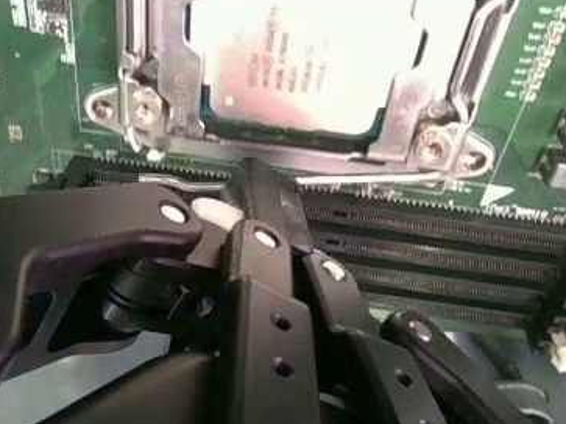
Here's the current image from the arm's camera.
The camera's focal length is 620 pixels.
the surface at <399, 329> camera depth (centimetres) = 12.0
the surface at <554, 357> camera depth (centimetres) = 18.2
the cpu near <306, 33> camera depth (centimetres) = 13.5
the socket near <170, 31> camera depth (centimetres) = 13.7
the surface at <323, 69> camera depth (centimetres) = 14.0
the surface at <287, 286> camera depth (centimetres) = 10.9
